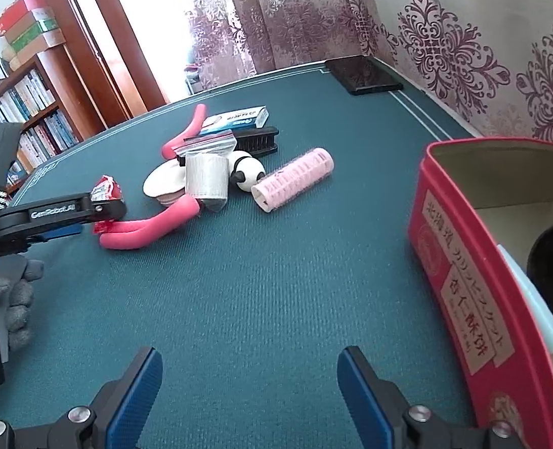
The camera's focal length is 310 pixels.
Compare pixel (371, 282) with the red tin at (457, 280): which one is closer to the camera?
A) pixel (371, 282)
B) the red tin at (457, 280)
Answer:
B)
Depth reading at the pale pink hair curler at (293, 174)?
A) 12.0 cm
B) 24.5 cm
Answer:
B)
Is the separation between pixel (223, 164) and the camera under 13 cm?
A) No
B) Yes
Answer:
A)
